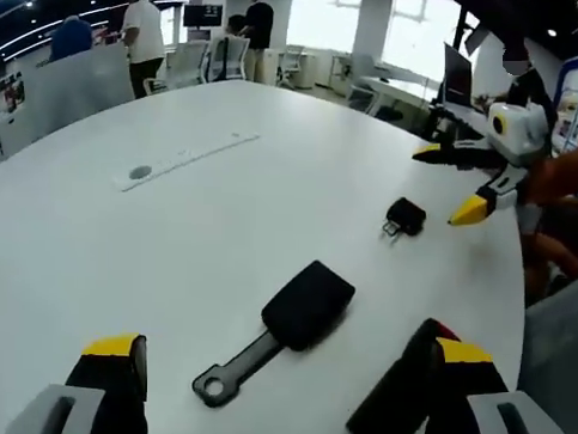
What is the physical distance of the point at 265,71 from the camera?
10.546 feet

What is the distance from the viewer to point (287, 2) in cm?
410.0

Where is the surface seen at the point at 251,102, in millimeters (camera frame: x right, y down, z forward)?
(-113, -355, 720)

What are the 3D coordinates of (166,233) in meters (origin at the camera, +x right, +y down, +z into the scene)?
(-0.144, 0.020, 0.275)

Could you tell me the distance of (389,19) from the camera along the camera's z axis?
3.208 meters

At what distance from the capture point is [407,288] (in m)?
0.253

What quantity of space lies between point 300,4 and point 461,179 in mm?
5727

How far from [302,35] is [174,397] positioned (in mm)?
5869

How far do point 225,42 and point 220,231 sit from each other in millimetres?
2825

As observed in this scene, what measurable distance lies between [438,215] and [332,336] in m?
0.288

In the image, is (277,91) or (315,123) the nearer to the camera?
(315,123)

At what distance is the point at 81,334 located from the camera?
160mm

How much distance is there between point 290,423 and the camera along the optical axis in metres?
0.143

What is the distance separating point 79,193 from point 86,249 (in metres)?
0.146

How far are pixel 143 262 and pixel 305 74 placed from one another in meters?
5.132

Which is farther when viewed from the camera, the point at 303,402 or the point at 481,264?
the point at 481,264

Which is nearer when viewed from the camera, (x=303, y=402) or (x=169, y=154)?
(x=303, y=402)

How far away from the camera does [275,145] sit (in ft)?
1.593

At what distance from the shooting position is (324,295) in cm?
20.6

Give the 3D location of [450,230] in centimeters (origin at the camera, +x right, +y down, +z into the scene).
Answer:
(25.7, 2.0, 34.5)

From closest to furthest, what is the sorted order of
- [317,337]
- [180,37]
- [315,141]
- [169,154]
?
[317,337], [169,154], [315,141], [180,37]

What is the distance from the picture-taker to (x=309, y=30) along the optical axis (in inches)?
167.37

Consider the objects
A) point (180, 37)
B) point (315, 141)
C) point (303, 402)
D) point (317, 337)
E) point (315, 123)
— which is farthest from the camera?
point (180, 37)
